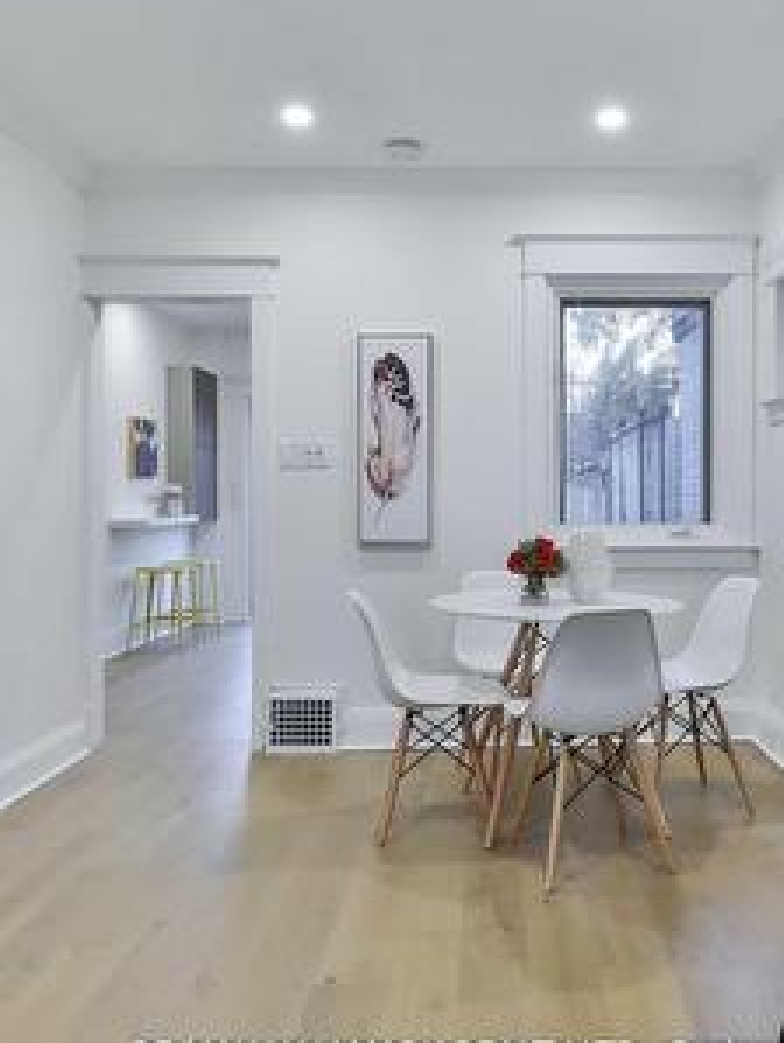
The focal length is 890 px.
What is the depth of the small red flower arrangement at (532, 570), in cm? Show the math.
Opposite edges: (516, 544), (547, 592)
True size ≈ 20.0 cm
Size in the image = √((547 - 516)² + (592 - 544)²) = 57 px
Depth = focal length · true size / size in the image = 890 · 20.0 / 57 = 312.3 cm
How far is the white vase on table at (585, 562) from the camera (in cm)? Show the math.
Opposite edges: (586, 530), (591, 603)
True size ≈ 26.5 cm
Size in the image = √((591 - 586)² + (603 - 530)²) = 73 px
Depth = focal length · true size / size in the image = 890 · 26.5 / 73 = 323.1 cm
